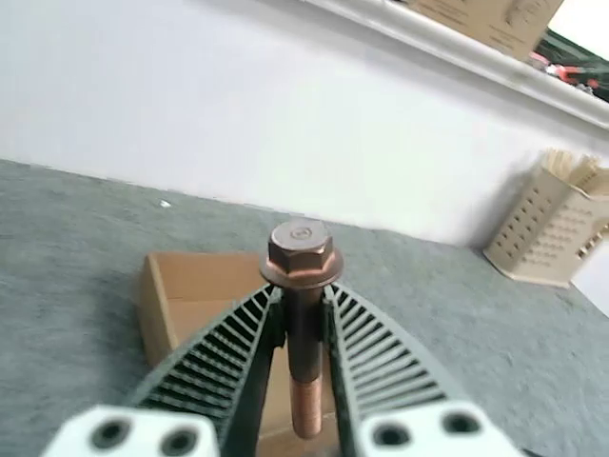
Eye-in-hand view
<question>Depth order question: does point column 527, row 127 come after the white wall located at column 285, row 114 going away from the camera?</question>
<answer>Yes</answer>
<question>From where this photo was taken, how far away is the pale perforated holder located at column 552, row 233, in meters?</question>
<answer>0.610 meters</answer>
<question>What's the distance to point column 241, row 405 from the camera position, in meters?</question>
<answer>0.089 meters</answer>
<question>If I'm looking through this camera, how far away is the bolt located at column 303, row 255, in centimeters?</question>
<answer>11.1 centimeters</answer>
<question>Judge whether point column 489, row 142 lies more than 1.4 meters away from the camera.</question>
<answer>No</answer>
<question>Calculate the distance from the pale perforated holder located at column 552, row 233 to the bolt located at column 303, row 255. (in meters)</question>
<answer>0.609 meters</answer>
